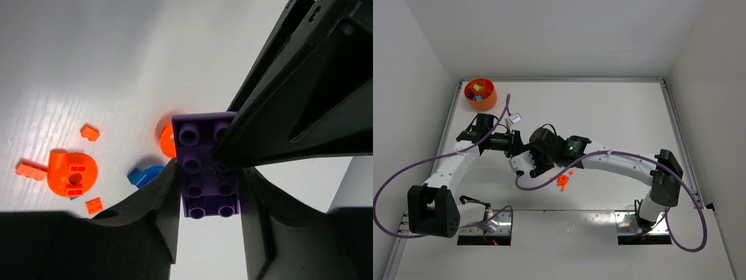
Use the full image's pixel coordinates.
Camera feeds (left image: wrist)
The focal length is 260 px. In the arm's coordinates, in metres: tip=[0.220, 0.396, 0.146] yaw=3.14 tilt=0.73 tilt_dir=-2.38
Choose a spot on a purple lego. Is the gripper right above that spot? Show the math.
Purple lego: pixel (207, 174)
Going straight down, the gripper lands at: (210, 162)
Error right in the picture ≈ -0.011 m
Error up in the picture ≈ 0.004 m
Picture right, in the arm's axes = (cos(yaw), sin(yaw)) = (cos(3.14), sin(3.14)) = (-1.000, 0.002)
Picture up, in the arm's axes = (-sin(yaw), cos(yaw)) = (-0.002, -1.000)
Move = error right * picture right + error up * picture up = -0.011 * (-1.000, 0.002) + 0.004 * (-0.002, -1.000) = (0.011, -0.004) m
New position = tip + move = (0.220, 0.396) + (0.011, -0.004) = (0.231, 0.392) m
Length of the move = sqrt(0.011^2 + (-0.004)^2) = 0.012 m
Lined up (within 0.02 m)? 0.012 < 0.02, so yes
